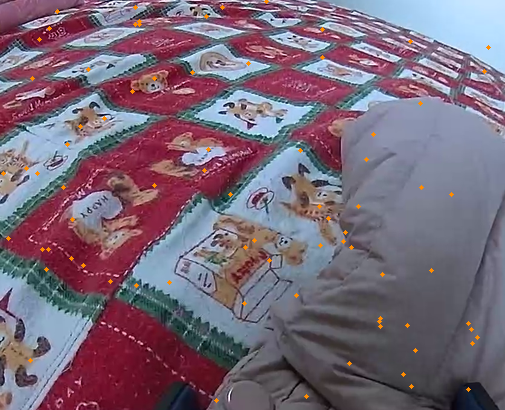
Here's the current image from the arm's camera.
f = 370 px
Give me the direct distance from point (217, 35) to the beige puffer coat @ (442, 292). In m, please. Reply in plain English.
Approximately 0.435 meters.

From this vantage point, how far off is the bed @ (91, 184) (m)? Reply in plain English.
About 0.185 meters.

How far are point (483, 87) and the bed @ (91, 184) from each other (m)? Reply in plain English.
roughly 0.635 meters

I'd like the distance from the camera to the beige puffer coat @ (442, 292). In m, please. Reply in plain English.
That's 0.094 meters.

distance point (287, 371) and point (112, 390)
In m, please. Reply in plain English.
It's about 0.060 meters.

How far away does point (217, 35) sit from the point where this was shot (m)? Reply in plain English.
Its depth is about 0.440 meters.

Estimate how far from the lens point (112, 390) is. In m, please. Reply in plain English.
Estimated at 0.107 meters.

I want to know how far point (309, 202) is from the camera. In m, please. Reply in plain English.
About 0.197 meters from the camera.

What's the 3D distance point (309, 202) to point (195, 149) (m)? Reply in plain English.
roughly 0.076 meters

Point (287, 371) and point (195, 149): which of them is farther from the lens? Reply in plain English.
I'd go with point (195, 149).

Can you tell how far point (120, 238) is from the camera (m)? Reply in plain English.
I'd estimate 0.160 meters.

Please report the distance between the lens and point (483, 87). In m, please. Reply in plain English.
Around 0.548 meters.

